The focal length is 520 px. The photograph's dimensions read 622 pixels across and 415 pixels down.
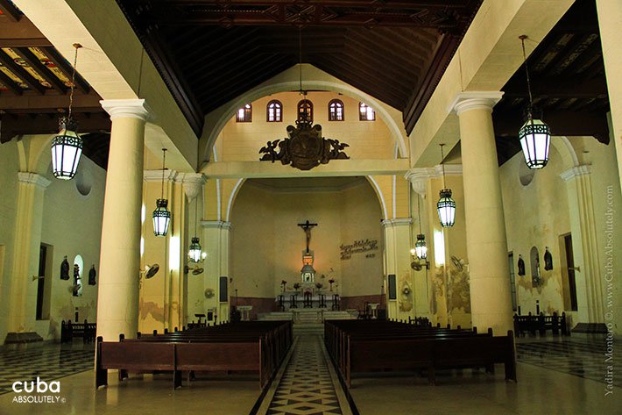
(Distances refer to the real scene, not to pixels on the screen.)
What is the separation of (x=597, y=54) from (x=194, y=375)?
9.50 m

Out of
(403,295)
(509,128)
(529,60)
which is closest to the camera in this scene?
(529,60)

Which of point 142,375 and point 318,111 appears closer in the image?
point 142,375

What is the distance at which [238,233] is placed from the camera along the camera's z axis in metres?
29.6

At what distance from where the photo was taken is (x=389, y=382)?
7523 millimetres

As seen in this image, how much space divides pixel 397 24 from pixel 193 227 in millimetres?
14696

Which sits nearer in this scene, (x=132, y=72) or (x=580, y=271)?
(x=132, y=72)

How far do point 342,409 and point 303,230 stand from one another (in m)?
26.1

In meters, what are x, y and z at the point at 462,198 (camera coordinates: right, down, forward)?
(3.89, -0.23, 13.50)

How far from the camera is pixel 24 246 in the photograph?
563 inches

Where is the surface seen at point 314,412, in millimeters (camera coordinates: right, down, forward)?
(32, 2142, 5480)

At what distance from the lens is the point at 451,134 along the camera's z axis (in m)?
11.9

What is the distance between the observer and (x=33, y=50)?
966 centimetres

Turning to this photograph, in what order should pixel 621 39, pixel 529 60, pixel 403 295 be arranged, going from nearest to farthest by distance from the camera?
pixel 621 39, pixel 529 60, pixel 403 295

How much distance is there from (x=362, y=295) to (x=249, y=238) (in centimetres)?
717

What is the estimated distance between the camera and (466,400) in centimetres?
598

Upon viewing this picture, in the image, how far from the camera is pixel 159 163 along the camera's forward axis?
14266 mm

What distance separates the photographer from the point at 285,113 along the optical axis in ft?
81.6

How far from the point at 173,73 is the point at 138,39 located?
2320 millimetres

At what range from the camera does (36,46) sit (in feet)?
27.4

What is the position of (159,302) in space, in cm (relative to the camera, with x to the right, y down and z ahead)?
(-390, 243, 1345)

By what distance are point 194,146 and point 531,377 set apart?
1048cm

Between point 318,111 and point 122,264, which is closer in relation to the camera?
point 122,264
